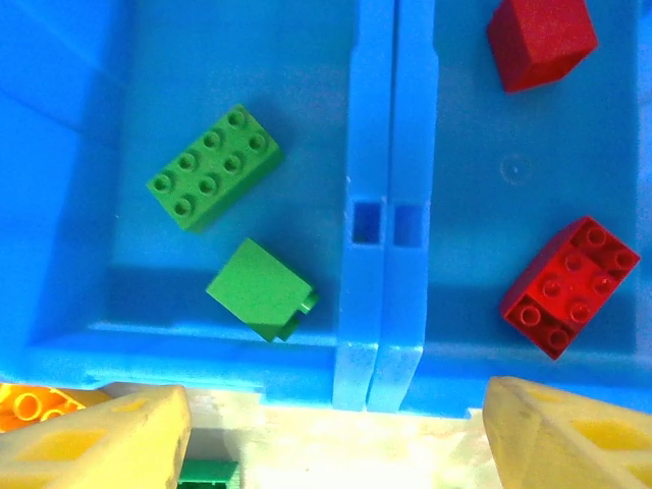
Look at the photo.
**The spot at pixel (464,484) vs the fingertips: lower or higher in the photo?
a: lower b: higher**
a

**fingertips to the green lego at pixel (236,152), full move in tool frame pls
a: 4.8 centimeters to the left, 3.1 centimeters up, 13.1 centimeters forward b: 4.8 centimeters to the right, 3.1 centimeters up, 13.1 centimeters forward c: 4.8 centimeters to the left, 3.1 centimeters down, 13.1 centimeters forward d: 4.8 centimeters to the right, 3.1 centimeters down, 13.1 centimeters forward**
a

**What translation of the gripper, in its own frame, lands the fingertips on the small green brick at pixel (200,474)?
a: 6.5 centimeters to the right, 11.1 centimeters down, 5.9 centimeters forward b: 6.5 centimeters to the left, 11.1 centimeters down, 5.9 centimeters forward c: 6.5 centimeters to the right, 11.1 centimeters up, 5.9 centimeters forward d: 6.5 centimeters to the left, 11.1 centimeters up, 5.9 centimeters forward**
b

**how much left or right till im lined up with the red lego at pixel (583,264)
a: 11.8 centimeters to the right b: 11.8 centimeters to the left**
a

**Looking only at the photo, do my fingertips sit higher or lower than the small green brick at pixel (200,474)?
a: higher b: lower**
a

